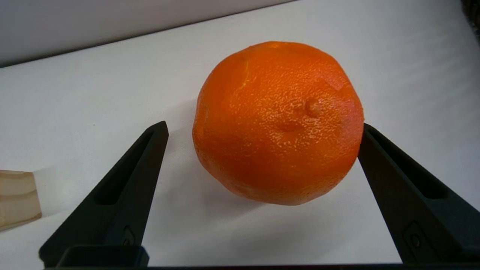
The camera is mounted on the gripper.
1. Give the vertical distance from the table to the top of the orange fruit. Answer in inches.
3.1
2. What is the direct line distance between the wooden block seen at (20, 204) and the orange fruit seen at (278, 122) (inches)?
4.9
